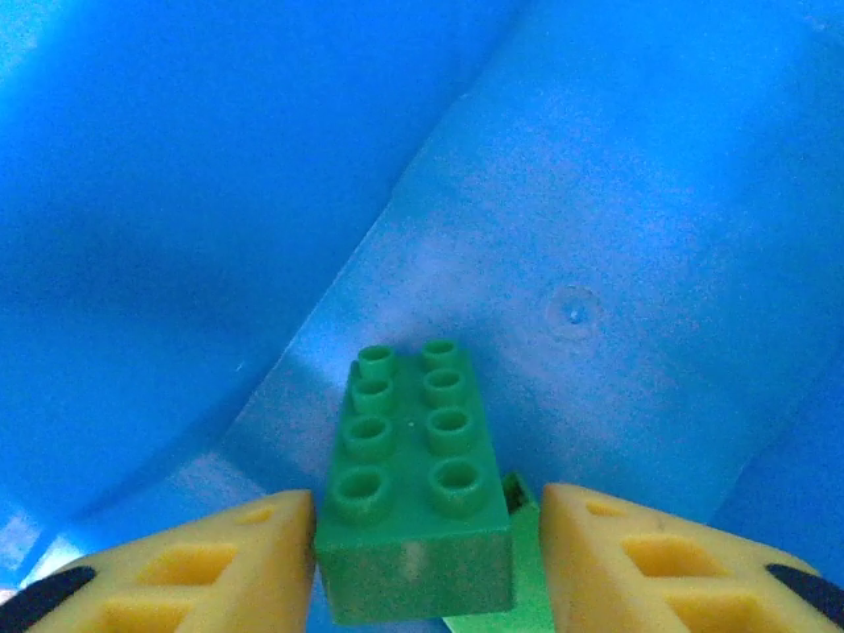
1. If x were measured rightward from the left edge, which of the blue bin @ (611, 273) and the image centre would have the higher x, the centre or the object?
the object
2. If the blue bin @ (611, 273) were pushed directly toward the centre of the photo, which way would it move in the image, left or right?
left
